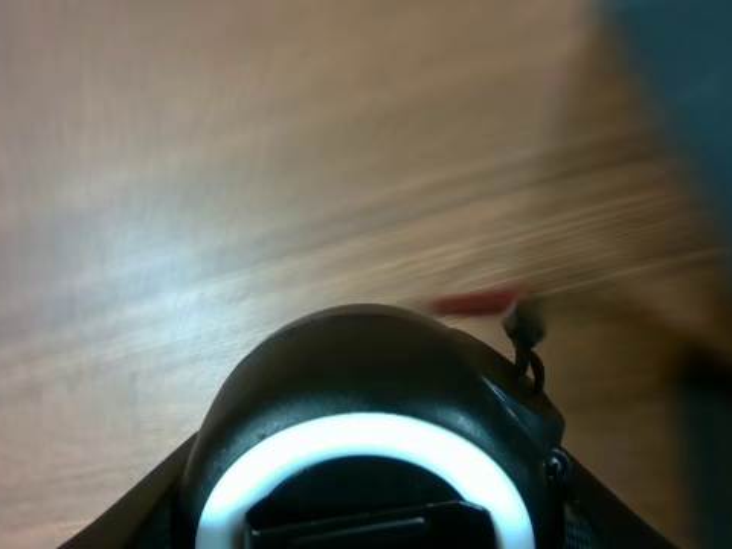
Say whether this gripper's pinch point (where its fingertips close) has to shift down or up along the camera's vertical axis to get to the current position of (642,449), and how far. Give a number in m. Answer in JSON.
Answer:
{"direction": "down", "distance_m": 0.040}

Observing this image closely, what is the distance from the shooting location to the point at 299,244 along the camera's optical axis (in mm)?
224

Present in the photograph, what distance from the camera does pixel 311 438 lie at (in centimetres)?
6.6

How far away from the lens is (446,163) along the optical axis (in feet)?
0.713

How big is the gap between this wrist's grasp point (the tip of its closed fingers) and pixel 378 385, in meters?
0.034

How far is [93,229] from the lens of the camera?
0.774ft

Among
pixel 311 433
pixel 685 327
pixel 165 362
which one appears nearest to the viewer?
pixel 311 433

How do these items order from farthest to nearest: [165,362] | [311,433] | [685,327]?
[165,362]
[685,327]
[311,433]

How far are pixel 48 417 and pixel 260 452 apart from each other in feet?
0.734

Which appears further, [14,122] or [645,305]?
[14,122]

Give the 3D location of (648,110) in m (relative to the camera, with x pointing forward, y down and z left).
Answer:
(0.208, -0.070, -0.120)

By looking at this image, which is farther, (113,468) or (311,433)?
(113,468)

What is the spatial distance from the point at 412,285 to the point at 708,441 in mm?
139

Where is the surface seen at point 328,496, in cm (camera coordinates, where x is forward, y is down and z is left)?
(6.9, 3.1, 0.5)

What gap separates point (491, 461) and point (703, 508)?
0.645 feet

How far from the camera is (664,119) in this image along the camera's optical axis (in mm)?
207

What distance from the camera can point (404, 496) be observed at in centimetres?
6.8

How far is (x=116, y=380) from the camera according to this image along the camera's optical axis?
0.233 meters

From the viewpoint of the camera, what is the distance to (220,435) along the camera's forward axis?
0.070 m

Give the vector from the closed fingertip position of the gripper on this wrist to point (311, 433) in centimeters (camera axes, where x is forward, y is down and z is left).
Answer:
(-2.9, -1.3, 0.8)

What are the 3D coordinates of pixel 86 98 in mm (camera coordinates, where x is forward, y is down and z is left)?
(238, -85, 134)

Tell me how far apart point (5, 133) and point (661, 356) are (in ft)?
1.051

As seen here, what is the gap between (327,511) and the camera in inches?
2.73

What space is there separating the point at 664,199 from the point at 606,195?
2.4 cm

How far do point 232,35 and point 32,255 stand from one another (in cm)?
14.2

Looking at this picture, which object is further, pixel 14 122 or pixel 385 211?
pixel 14 122

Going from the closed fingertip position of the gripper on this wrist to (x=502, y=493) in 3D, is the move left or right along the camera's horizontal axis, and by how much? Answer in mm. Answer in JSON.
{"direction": "right", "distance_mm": 19}
